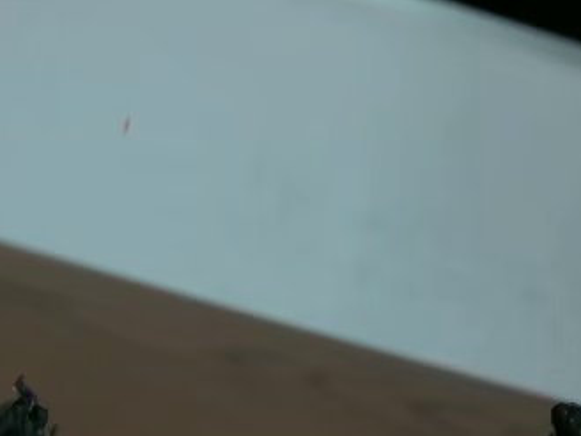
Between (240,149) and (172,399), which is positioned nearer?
(172,399)

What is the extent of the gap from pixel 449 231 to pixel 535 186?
0.333 ft

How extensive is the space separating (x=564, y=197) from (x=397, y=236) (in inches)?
7.13

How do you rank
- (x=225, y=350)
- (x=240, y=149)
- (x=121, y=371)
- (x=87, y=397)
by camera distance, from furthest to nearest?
(x=240, y=149), (x=225, y=350), (x=121, y=371), (x=87, y=397)

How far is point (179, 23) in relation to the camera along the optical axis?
580 millimetres

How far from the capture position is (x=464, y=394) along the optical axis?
61.1cm

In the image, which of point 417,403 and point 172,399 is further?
point 417,403

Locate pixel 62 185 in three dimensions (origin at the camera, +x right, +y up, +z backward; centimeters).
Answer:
(-24.4, 3.5, -63.0)

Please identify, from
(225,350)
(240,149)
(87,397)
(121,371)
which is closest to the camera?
(87,397)

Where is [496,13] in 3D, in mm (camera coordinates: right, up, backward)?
(222, 219, -611)

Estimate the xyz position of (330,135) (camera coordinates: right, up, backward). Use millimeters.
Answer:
(42, 85, -599)

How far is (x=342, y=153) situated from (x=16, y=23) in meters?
0.35

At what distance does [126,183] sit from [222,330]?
188 mm

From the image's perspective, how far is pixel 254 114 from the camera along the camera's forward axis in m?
0.60

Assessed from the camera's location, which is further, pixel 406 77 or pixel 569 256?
pixel 569 256

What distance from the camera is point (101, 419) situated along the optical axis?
1.392 ft

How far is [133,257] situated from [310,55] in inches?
11.46

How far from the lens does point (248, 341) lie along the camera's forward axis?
591mm

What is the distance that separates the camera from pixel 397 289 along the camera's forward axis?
25.10 inches

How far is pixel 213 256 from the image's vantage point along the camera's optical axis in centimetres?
64.0

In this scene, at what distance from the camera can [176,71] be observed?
0.59 m

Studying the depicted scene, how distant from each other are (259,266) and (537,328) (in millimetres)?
323

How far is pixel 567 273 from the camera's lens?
0.62m
